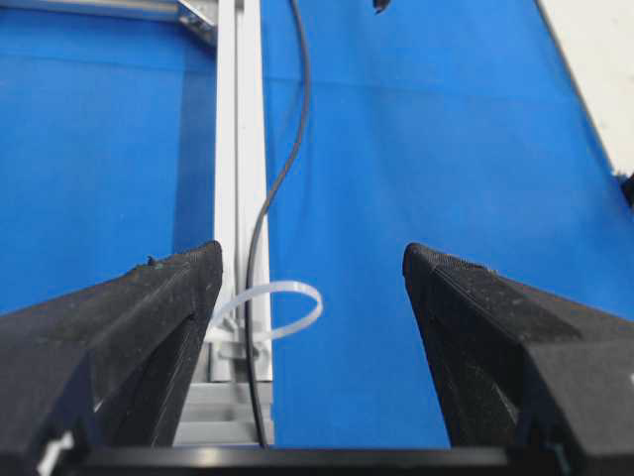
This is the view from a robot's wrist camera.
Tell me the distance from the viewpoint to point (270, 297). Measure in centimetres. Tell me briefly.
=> About 35.3 centimeters from the camera.
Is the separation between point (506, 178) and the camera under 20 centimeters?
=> No
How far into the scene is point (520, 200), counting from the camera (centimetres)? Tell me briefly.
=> About 43.7 centimeters from the camera.
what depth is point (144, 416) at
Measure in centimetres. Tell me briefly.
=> Maybe 11.8 centimeters.
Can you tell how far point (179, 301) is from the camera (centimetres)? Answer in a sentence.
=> It's about 11.7 centimeters away.
